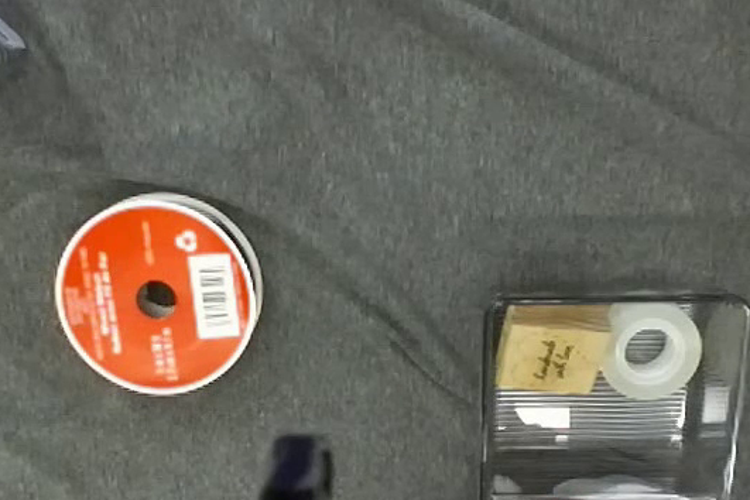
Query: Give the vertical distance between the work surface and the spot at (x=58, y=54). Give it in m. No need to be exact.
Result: It's 0.00 meters up.
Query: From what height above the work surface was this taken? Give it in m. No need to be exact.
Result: It's 0.53 meters up.
